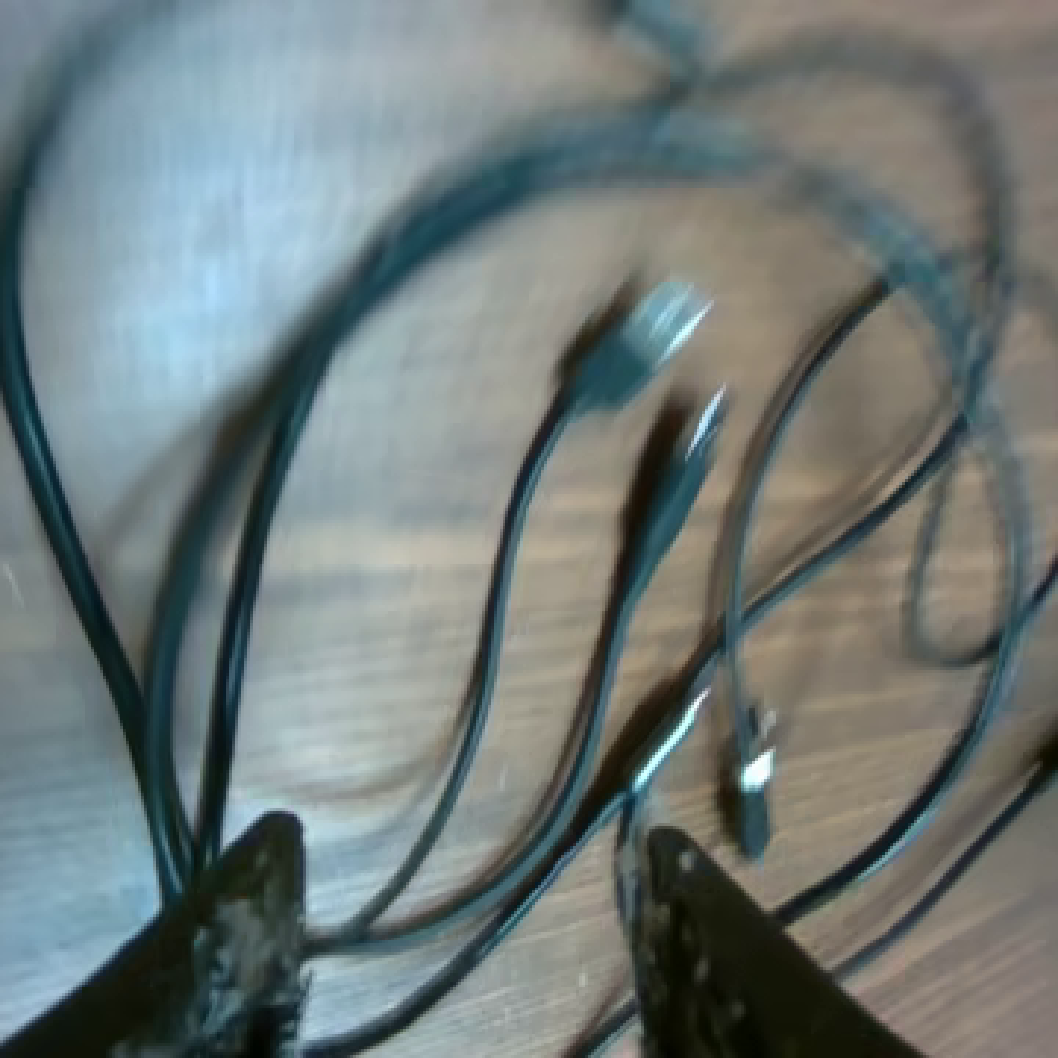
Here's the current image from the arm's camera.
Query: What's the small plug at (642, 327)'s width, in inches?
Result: 0.7
